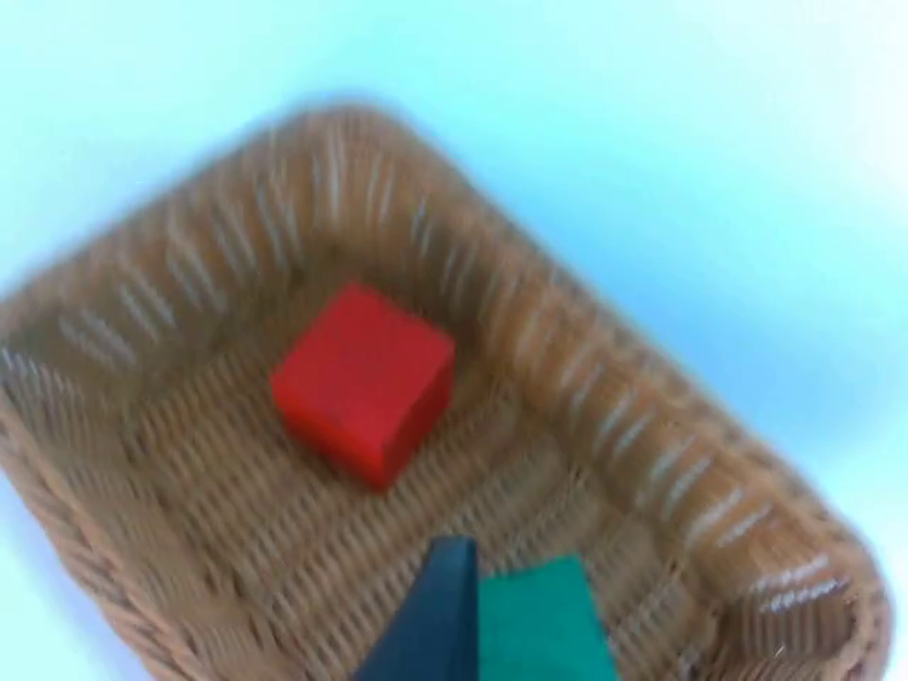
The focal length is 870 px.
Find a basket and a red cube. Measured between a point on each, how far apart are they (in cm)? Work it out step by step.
Basket: pixel (237, 559), depth ~ 33.3 cm
Red cube: pixel (361, 389), depth ~ 31.0 cm
Difference across the image ~ 8.2 cm
Depth difference = 33.3 - 31.0 = 2.3 cm
Straight-line distance = sqrt(difference across the image**2 + depth difference**2) = sqrt(8.2**2 + 2.3**2) = 8.5 cm
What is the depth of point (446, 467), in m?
0.352
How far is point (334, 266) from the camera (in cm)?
39.2
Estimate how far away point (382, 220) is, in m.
0.380
